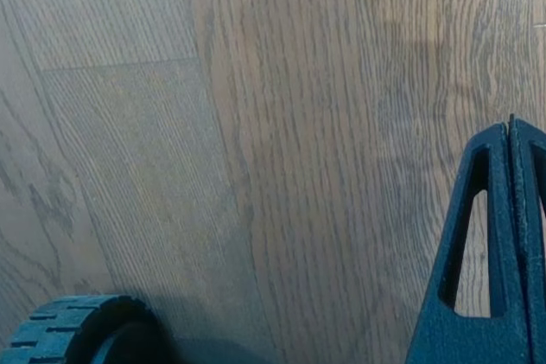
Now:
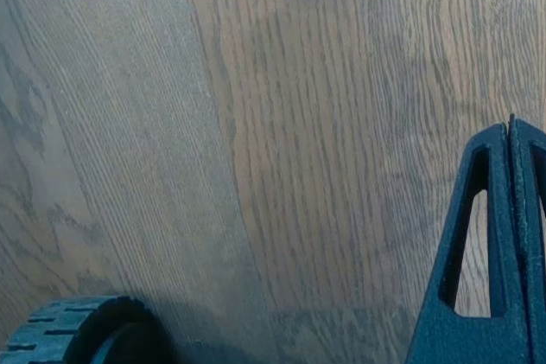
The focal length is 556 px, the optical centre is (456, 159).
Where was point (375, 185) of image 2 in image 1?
[387, 264]
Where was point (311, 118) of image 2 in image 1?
[328, 206]
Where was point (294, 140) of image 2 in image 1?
[312, 225]
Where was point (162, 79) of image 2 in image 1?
[191, 170]
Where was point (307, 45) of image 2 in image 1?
[326, 142]
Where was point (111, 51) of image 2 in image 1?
[145, 146]
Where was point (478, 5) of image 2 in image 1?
[483, 108]
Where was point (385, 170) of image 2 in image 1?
[397, 251]
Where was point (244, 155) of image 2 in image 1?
[265, 237]
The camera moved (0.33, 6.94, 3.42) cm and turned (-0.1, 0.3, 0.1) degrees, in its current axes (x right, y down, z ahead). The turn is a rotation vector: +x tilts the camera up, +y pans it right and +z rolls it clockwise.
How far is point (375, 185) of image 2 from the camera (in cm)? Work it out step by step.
Match in image 1: (387, 264)
Lens distortion: small
Corrected for the turn = (387, 264) rotated by (0.1, -0.3, -0.1) degrees = (384, 263)
Parallax in y = 263 - 185 = 78 px
Pixels from centre = 263 - 159 = 104 px
Depth = (focal length * move down - pixels from centre * move ahead) / parallax = (556 * 6.94 - 104 * 3.42) / 78 = (3858.64 - 355.68) / 78 = 3502.96 / 78 = 44.9 cm
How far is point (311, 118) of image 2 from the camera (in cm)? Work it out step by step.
Match in image 1: (328, 206)
Lens distortion: small
Corrected for the turn = (328, 206) rotated by (0.1, -0.3, -0.1) degrees = (325, 205)
Parallax in y = 205 - 118 = 87 px
Pixels from centre = 205 - 159 = 46 px
Depth = (focal length * move down - pixels from centre * move ahead) / parallax = (556 * 6.94 - 46 * 3.42) / 87 = (3858.64 - 157.32) / 87 = 3701.32 / 87 = 42.5 cm
